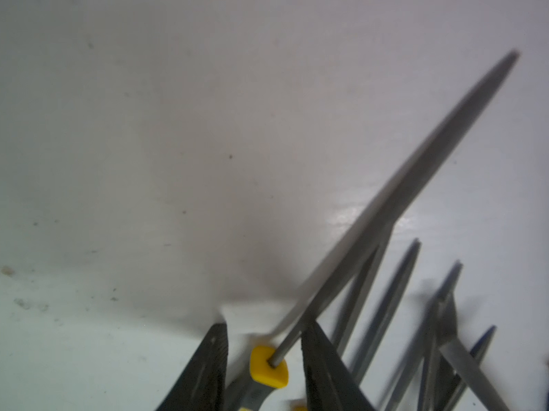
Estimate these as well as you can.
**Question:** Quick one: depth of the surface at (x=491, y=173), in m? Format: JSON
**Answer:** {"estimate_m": 0.067}

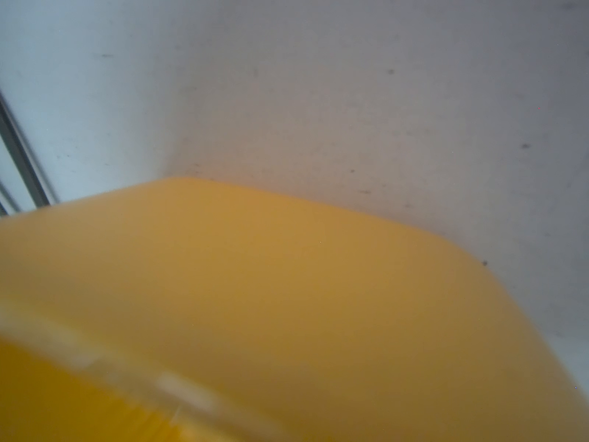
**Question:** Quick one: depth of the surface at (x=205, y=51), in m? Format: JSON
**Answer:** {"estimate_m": 0.075}

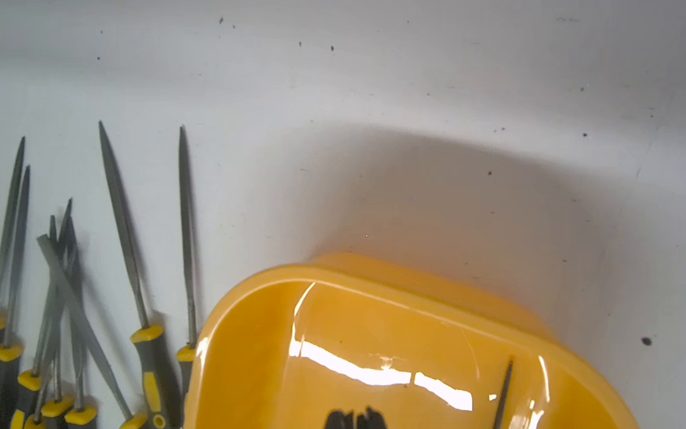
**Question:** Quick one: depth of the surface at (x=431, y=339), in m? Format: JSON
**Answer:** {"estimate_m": 0.208}

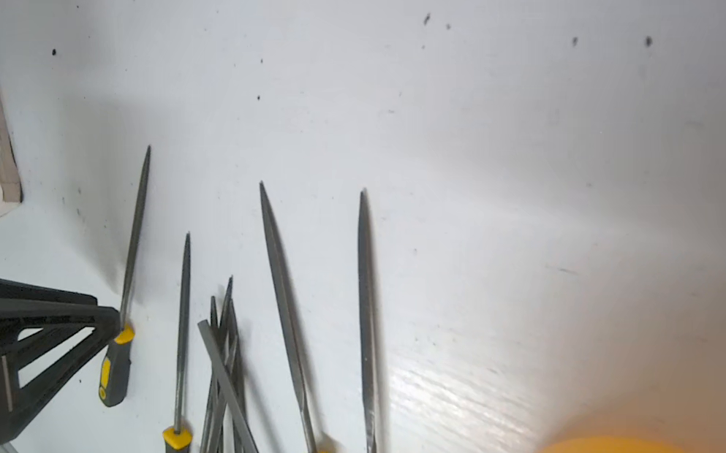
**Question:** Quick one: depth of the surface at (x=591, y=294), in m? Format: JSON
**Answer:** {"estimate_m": 0.144}

